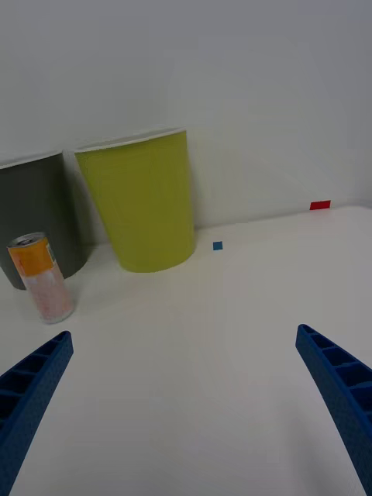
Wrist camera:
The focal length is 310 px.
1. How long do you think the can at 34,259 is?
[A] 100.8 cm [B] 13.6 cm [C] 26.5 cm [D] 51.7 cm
[B]
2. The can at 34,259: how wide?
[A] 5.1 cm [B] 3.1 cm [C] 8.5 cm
[A]
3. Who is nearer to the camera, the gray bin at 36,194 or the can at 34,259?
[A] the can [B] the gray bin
[A]
